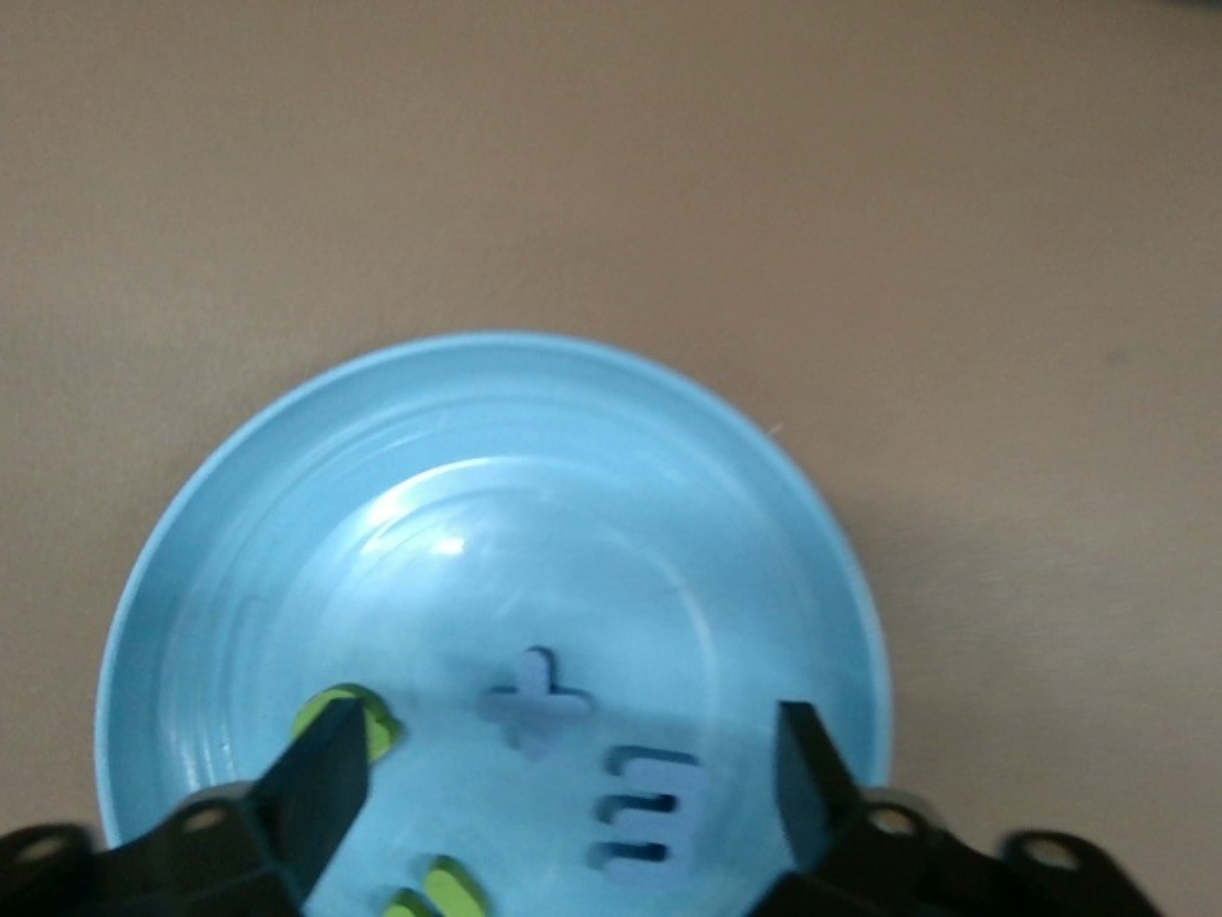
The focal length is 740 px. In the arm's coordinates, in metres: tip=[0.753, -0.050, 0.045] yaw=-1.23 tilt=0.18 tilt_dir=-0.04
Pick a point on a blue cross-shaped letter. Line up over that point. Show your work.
Blue cross-shaped letter: pixel (531, 711)
Spot straight below the gripper: (571, 702)
Gap right in the image ≈ -0.010 m
Gap up in the image ≈ -0.003 m
Image right, in the arm's axes = (cos(yaw), sin(yaw)) = (cos(-1.23), sin(-1.23)) = (0.334, -0.942)
Image up, in the arm's axes = (-sin(yaw), cos(yaw)) = (0.942, 0.334)
Move = gap right * image right + gap up * image up = -0.010 * (0.334, -0.942) + (-0.003) * (0.942, 0.334) = (-0.006, 0.008) m
Target = tip + move = (0.753, -0.050) + (-0.006, 0.008) = (0.747, -0.042) m
Distance to move = sqrt((-0.006)^2 + 0.008^2) = 0.010 m
Lined up already (within 0.02 m)? 0.010 < 0.02, so yes
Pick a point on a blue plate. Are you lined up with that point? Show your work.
Blue plate: pixel (455, 505)
Spot straight below the gripper: (571, 702)
Gap right in the image ≈ -0.031 m
Gap up in the image ≈ 0.056 m
Image right, in the arm's axes = (cos(yaw), sin(yaw)) = (cos(-1.23), sin(-1.23)) = (0.334, -0.942)
Image up, in the arm's axes = (-sin(yaw), cos(yaw)) = (0.942, 0.334)
Move = gap right * image right + gap up * image up = -0.031 * (0.334, -0.942) + 0.056 * (0.942, 0.334) = (0.042, 0.048) m
Target = tip + move = (0.753, -0.050) + (0.042, 0.048) = (0.795, -0.002) m
Distance to move = sqrt(0.042^2 + 0.048^2) = 0.064 m
Lined up (within 0.02 m)? 0.064 >= 0.02, so no
